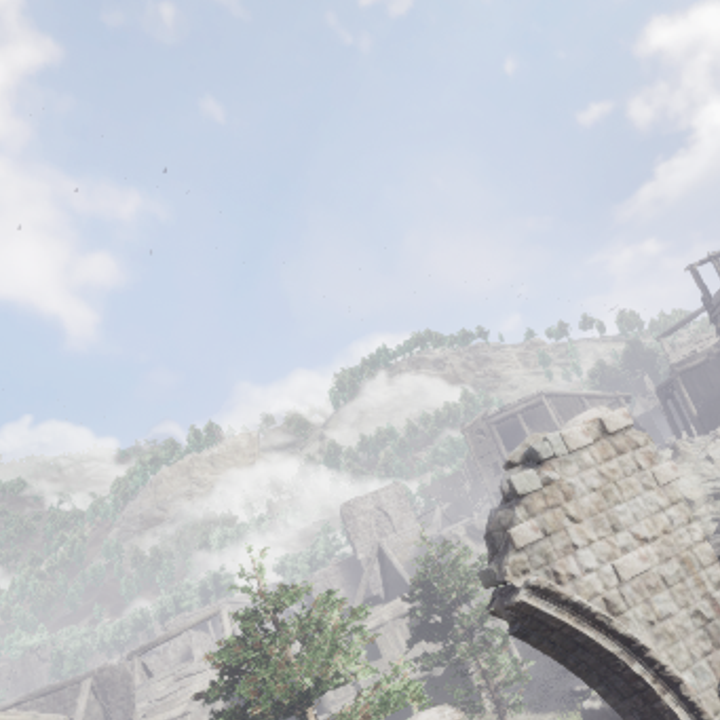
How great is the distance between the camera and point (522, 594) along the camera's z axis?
27.1 feet

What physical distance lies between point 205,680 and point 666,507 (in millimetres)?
28828

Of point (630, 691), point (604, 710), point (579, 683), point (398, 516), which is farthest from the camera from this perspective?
point (398, 516)

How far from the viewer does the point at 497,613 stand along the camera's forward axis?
28.9 feet

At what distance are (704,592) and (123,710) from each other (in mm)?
44662

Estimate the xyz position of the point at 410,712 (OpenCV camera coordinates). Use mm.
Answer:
(2489, 16495, 32362)

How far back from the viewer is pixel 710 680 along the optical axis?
28.2ft

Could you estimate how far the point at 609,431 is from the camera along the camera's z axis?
31.8ft

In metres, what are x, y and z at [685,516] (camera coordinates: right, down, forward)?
(4.65, 2.22, 9.51)

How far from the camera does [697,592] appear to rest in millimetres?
9063

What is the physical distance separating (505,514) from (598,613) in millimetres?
1598

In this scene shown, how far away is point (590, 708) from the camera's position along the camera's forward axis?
21494 millimetres

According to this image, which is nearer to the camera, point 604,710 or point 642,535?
point 642,535

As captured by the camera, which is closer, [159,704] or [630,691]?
[630,691]

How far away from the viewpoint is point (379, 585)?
5949 cm

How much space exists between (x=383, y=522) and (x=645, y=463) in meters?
58.8

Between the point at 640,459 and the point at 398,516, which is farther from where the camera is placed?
the point at 398,516

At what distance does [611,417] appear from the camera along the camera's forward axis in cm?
981

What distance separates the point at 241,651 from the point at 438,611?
10584 mm

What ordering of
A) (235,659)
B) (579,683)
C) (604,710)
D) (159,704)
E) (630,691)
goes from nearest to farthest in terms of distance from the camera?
(630,691)
(235,659)
(604,710)
(579,683)
(159,704)

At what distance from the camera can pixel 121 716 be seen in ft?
146

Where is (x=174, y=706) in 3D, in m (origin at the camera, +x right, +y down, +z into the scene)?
(-8.27, 15.60, 31.67)

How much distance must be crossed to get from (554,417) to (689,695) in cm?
4369
